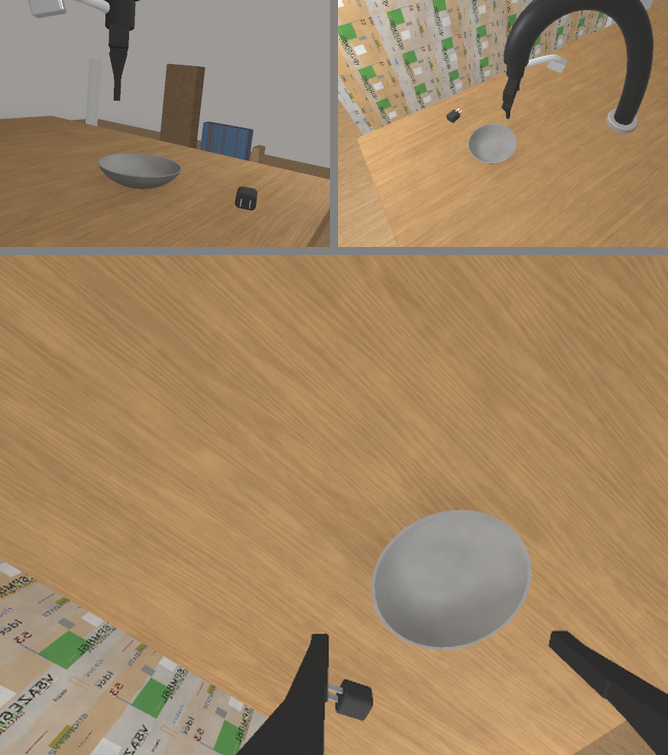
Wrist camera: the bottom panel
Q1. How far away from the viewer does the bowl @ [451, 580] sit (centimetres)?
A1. Somewhere near 26.6cm.

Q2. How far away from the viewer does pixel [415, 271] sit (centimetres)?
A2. Somewhere near 19.9cm.

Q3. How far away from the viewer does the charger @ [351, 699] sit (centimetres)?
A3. Somewhere near 28.4cm.

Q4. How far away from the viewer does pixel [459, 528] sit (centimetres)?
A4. Somewhere near 24.5cm.

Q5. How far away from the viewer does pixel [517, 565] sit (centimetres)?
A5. Somewhere near 23.8cm.

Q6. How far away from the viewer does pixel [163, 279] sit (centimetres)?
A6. Somewhere near 20.1cm.

